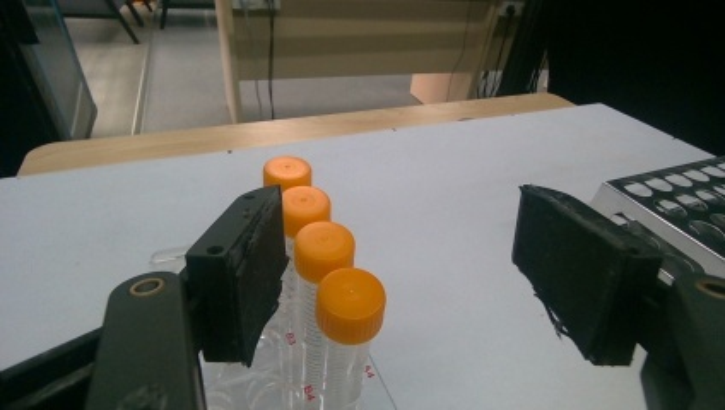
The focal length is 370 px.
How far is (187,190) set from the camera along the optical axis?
33.4 cm

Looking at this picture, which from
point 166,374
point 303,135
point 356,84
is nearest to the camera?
point 166,374

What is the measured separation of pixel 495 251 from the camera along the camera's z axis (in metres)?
0.308

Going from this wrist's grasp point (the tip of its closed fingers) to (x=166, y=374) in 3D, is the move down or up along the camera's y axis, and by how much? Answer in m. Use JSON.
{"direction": "down", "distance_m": 0.020}

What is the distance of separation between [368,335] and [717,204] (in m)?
0.289

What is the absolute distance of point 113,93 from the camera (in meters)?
2.075

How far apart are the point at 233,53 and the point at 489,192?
1334 millimetres

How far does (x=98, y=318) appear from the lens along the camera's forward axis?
0.740ft

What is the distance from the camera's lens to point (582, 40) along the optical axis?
4.130 ft

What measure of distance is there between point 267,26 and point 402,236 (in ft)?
4.366

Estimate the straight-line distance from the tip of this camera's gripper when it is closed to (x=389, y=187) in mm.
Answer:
257

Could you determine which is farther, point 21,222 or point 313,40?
point 313,40

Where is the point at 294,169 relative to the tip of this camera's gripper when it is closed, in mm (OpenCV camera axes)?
(-38, -17, 45)

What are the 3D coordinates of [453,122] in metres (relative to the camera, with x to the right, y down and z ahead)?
(0.124, -0.112, 0.501)

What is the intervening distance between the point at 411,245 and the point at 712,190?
224 mm

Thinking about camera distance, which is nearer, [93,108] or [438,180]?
[438,180]

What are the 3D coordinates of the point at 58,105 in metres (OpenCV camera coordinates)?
(-1.019, -0.337, 1.237)

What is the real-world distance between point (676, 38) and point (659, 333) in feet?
4.152

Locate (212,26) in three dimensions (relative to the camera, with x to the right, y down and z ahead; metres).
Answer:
(-1.375, -1.648, 3.400)

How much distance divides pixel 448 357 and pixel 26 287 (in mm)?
274

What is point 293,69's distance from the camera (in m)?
1.506

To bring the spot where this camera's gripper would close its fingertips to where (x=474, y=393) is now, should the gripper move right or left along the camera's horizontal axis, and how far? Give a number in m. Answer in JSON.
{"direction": "right", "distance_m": 0.054}

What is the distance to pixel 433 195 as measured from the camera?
0.364 m

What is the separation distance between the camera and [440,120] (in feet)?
1.798

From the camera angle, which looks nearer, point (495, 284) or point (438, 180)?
point (495, 284)

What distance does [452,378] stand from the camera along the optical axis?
0.217 metres

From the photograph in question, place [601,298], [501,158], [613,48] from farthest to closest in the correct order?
1. [613,48]
2. [501,158]
3. [601,298]
